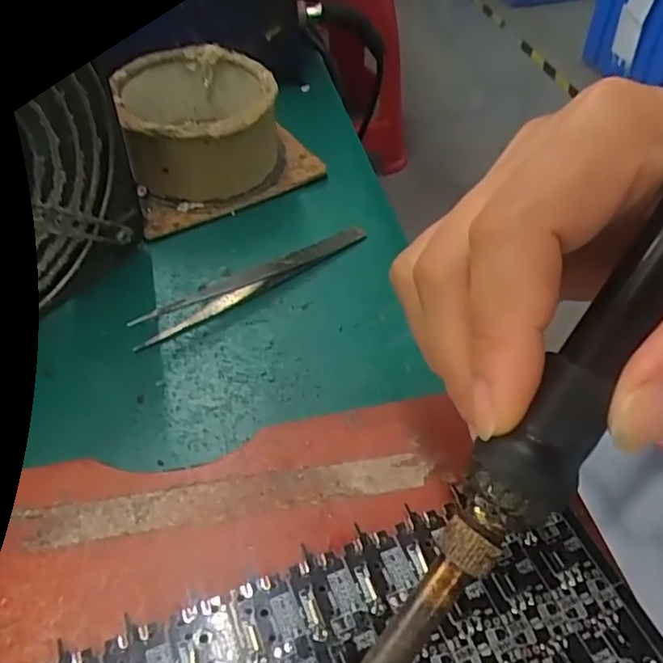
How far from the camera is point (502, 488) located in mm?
125

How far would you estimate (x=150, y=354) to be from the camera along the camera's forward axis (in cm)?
25.8

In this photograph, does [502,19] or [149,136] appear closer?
[149,136]

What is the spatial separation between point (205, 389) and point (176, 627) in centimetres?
11.1

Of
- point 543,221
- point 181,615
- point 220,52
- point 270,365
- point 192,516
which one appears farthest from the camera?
point 220,52

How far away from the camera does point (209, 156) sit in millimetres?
297

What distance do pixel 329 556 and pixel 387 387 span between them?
0.333ft

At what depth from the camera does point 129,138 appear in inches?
11.55

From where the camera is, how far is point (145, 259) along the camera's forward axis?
297mm

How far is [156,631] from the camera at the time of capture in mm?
150

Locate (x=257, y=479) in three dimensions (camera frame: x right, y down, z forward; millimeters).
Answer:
(-22, 44, 182)

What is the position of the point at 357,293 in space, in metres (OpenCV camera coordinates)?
(0.013, -0.018, 0.290)

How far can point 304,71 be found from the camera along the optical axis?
0.416 meters

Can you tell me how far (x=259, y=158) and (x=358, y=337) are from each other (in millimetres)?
116

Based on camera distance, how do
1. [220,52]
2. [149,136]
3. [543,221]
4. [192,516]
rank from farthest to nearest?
[220,52] → [149,136] → [192,516] → [543,221]

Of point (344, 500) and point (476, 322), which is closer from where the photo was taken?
point (476, 322)

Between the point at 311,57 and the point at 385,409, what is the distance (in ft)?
1.061

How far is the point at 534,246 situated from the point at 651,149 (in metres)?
0.034

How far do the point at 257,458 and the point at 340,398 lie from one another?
0.070 metres

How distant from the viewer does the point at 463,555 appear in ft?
0.422

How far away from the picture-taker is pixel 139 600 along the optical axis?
157mm

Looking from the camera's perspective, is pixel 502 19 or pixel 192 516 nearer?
pixel 192 516

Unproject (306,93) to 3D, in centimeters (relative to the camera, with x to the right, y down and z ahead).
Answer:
(-1.7, -16.1, 40.8)
